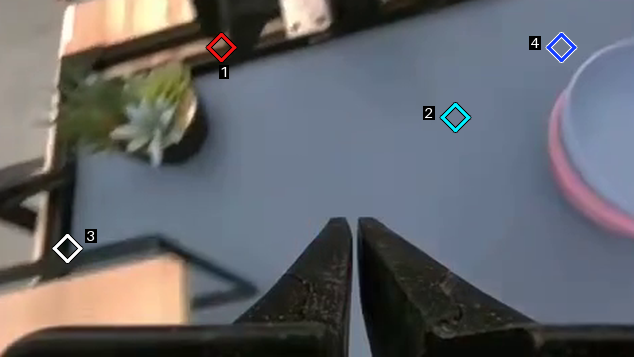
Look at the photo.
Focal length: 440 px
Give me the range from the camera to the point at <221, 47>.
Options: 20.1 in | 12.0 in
20.1 in
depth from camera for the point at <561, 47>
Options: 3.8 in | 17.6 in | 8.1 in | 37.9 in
17.6 in
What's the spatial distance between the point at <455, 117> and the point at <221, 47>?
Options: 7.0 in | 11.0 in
11.0 in
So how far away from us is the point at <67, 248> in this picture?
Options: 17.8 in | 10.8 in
17.8 in
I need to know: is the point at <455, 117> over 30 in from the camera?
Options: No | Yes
No
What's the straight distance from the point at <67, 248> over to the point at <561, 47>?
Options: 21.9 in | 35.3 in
21.9 in
